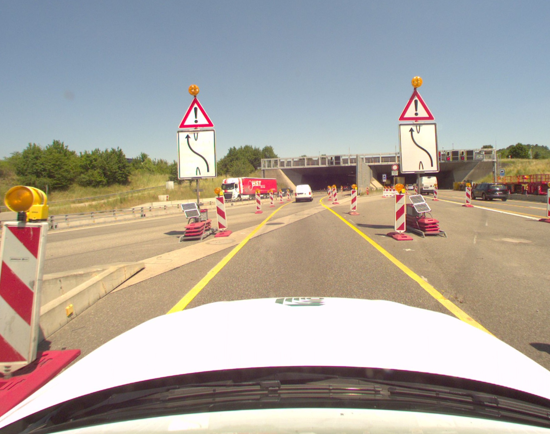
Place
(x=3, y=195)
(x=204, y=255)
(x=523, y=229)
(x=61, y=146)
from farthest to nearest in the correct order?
(x=61, y=146)
(x=3, y=195)
(x=523, y=229)
(x=204, y=255)

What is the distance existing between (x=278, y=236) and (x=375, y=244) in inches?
114

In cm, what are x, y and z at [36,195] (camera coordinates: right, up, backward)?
(-3486, 339, -4654)

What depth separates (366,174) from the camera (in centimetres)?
5555

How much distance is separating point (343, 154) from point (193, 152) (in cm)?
6487

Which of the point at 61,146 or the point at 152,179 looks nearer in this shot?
the point at 61,146

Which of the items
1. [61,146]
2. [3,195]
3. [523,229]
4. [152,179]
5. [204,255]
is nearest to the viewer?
[204,255]

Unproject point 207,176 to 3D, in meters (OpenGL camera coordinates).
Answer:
(-2.22, 1.36, -10.04)

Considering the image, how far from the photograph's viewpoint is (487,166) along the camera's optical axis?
2901 inches

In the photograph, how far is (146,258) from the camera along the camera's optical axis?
699 centimetres

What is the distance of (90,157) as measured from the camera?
5688 cm

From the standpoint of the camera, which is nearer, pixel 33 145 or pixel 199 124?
pixel 199 124

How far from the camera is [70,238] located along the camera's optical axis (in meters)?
12.6

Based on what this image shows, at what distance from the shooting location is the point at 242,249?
7.38m

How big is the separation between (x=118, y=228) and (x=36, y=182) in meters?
41.8

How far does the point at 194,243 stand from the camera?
8.63 m

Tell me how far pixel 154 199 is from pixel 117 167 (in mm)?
20381

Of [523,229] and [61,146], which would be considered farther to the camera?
[61,146]

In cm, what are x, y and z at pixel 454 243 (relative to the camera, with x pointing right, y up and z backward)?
(453, -65, -735)

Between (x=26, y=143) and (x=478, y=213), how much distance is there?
60669 mm

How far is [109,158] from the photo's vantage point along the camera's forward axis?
2376 inches

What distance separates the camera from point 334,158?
7118 cm

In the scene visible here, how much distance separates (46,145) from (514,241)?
210ft
